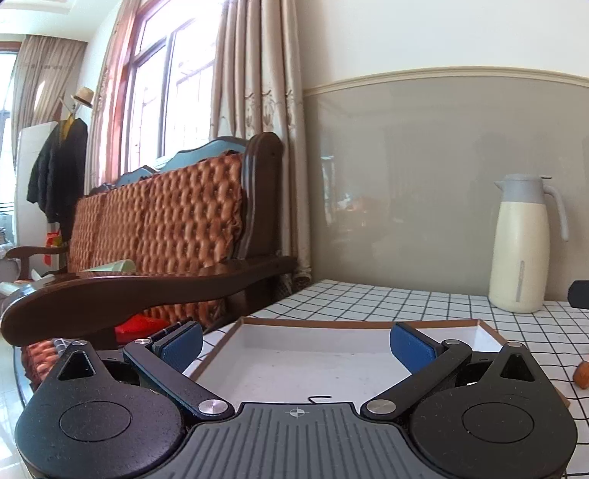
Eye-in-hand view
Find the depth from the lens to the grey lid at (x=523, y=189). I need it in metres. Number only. 0.413
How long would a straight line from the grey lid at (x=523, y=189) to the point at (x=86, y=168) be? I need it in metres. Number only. 2.308
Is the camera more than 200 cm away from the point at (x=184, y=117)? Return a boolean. False
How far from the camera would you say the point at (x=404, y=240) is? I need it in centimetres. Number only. 67.9
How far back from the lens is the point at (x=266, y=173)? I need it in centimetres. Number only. 72.9
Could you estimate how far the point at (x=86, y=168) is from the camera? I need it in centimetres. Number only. 161.6
